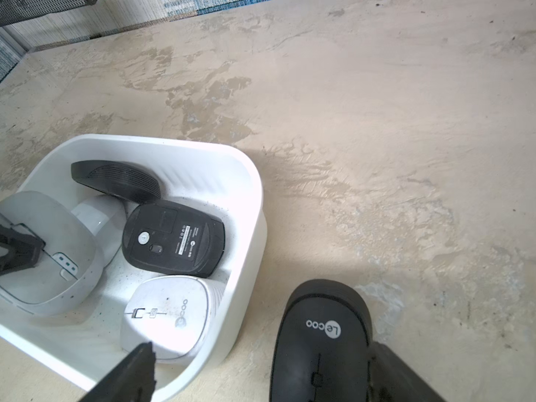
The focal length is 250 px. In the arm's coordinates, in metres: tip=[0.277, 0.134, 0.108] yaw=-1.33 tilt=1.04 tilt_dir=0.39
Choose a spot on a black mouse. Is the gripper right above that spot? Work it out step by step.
Black mouse: pixel (320, 358)
Going straight down, the gripper lands at: (290, 369)
Error right in the picture ≈ 0.020 m
Error up in the picture ≈ 0.005 m
Picture right, in the arm's axes = (cos(yaw), sin(yaw)) = (cos(-1.33), sin(-1.33)) = (0.238, -0.971)
Picture up, in the arm's axes = (-sin(yaw), cos(yaw)) = (0.971, 0.238)
Move = error right * picture right + error up * picture up = 0.020 * (0.238, -0.971) + 0.005 * (0.971, 0.238) = (0.010, -0.018) m
Goal = tip + move = (0.277, 0.134) + (0.010, -0.018) = (0.287, 0.116) m
Length of the move = sqrt(0.010^2 + (-0.018)^2) = 0.021 m
Lined up (within 0.02 m)? 0.021 >= 0.02, so no
